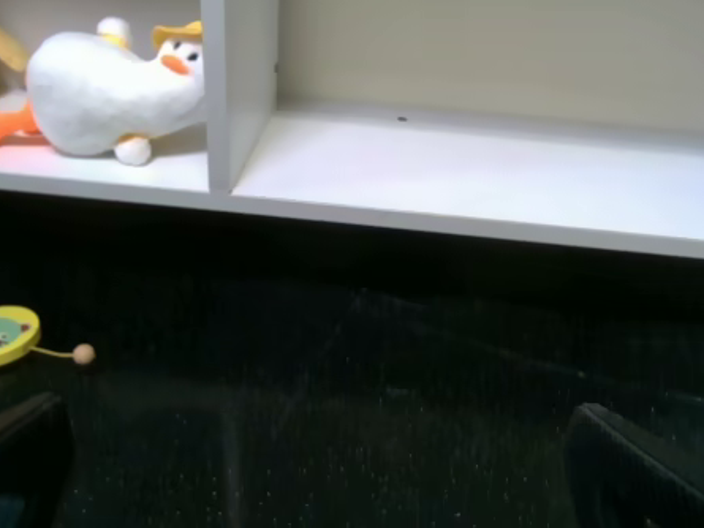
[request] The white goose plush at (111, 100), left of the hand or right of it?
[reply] Left.
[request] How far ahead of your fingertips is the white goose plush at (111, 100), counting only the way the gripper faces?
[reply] 0.251 m.
